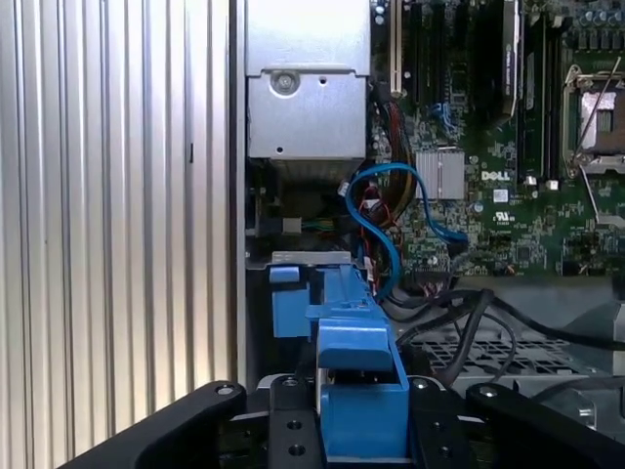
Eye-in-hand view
Which is more close to camera, the spot at pixel [186, 408] or the spot at pixel [299, 132]? spot at pixel [186, 408]
Which of the spot at pixel [326, 38] and the spot at pixel [432, 188] is the camera farther from? spot at pixel [432, 188]
Between the spot at pixel [446, 31] and the spot at pixel [419, 433], what's the distance in meters? Number only. 0.358
Kindly provide the distance between the spot at pixel [326, 38] and the spot at pixel [186, 408]. [meters] Number only. 0.184
quick check: the spot at pixel [44, 19] or the spot at pixel [419, 433] closer to cam? spot at pixel [419, 433]
If I'm looking through this camera, how far away is the spot at pixel [446, 31] in meters? Number only. 0.345
What is the direct line distance between the spot at pixel [299, 132] and the spot at pixel [44, 19] in meters? Number only. 0.326
